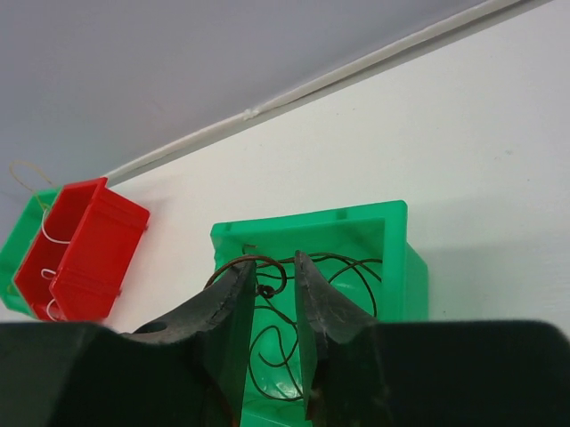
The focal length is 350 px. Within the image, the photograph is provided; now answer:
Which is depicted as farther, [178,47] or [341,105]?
[178,47]

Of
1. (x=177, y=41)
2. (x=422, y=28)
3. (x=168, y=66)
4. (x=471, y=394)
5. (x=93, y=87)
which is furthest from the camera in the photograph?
(x=93, y=87)

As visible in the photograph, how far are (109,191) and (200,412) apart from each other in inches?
16.41

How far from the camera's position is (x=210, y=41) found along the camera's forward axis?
15.40 inches

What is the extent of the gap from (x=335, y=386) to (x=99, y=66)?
498mm

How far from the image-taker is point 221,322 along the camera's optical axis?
0.083 m

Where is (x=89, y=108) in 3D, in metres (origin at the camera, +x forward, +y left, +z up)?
(0.503, 0.285, 0.156)

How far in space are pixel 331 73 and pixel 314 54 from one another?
0.093 ft

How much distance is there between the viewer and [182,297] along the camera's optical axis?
36.3 cm

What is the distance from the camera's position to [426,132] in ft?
0.943

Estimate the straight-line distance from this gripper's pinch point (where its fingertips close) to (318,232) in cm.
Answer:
6.7

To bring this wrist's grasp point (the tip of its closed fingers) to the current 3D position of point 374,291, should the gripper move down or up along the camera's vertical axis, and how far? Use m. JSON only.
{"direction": "down", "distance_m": 0.033}

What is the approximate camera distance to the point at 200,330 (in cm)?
7.1

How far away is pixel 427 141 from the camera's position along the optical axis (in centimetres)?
28.2

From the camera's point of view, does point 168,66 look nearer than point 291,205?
No

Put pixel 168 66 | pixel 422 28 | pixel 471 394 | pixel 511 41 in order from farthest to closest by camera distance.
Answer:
pixel 168 66 → pixel 422 28 → pixel 511 41 → pixel 471 394

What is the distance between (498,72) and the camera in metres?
0.275

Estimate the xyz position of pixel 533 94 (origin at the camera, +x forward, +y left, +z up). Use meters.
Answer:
(0.250, -0.177, 0.087)

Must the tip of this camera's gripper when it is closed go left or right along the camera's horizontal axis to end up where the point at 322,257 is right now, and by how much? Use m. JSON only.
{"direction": "right", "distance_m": 0.030}

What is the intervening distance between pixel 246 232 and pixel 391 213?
101mm

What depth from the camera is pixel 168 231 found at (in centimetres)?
43.5

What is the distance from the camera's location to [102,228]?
42.1 centimetres

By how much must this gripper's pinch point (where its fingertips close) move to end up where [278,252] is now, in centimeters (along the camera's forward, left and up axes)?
(10.4, 0.1, -0.7)

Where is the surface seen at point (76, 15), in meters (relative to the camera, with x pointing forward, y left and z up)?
(0.377, 0.228, 0.217)

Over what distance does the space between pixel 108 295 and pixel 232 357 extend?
0.387m

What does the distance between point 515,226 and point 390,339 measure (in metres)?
0.227

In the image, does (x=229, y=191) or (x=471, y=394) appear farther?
(x=229, y=191)
